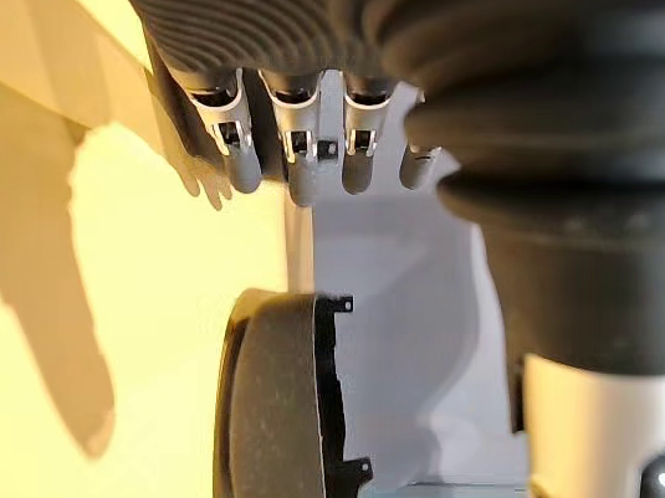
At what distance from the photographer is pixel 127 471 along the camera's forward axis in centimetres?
10.4

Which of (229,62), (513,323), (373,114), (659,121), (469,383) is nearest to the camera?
(659,121)

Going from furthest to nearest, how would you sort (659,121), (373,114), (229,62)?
(373,114)
(229,62)
(659,121)

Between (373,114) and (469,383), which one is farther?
(469,383)

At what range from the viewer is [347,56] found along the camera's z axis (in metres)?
0.082

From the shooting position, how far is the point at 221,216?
180mm

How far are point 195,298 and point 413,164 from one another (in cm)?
10.3

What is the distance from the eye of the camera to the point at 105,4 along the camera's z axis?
9.9 centimetres

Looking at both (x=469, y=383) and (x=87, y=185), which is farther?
(x=469, y=383)

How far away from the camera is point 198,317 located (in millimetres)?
151

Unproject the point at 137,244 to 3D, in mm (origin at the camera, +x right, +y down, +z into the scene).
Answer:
(-59, -2, 111)

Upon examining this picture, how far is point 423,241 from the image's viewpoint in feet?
2.667

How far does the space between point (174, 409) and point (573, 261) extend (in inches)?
5.14

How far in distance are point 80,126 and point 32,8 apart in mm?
24

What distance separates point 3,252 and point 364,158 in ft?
0.413

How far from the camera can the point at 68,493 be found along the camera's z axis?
3.23 inches

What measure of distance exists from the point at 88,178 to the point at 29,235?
23 millimetres

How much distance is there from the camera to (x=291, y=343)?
178mm

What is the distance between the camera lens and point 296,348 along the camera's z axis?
176 millimetres

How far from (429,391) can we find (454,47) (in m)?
0.838

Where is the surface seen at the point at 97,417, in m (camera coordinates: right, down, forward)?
(-0.059, 0.042, 0.092)

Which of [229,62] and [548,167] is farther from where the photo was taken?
[229,62]

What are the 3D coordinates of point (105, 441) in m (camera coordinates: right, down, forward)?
(-0.058, 0.049, 0.094)
